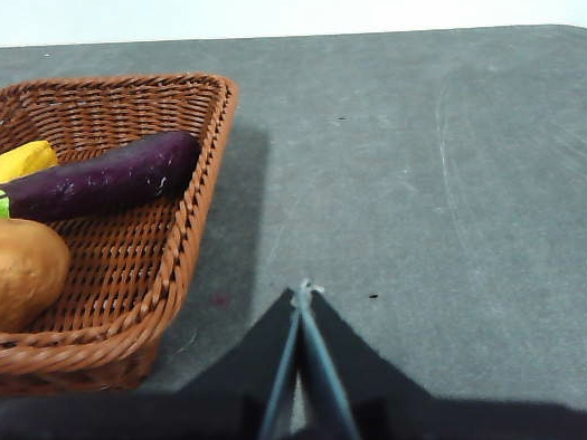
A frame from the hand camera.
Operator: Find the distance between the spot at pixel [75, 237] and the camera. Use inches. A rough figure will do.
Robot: Estimated at 13 in.
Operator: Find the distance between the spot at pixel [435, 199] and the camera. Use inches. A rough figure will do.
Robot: Estimated at 14 in.
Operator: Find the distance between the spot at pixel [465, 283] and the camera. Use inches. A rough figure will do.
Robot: Estimated at 12 in.
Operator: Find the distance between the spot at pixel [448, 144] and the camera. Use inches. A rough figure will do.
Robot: Estimated at 17 in.
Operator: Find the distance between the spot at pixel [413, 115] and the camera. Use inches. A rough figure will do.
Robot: Estimated at 19 in.
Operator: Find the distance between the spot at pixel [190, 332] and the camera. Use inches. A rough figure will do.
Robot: Estimated at 11 in.
